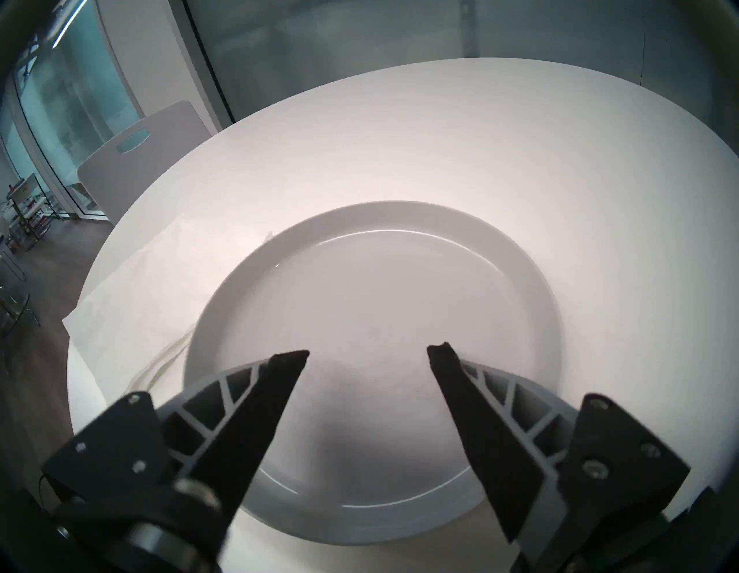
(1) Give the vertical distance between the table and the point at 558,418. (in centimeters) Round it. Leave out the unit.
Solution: 5
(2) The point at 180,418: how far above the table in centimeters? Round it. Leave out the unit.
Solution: 6
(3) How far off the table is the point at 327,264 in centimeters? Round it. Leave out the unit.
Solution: 0
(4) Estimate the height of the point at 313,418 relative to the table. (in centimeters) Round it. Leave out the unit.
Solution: 0
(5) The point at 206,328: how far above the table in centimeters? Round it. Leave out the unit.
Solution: 2
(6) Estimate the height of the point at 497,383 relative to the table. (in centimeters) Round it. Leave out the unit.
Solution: 3
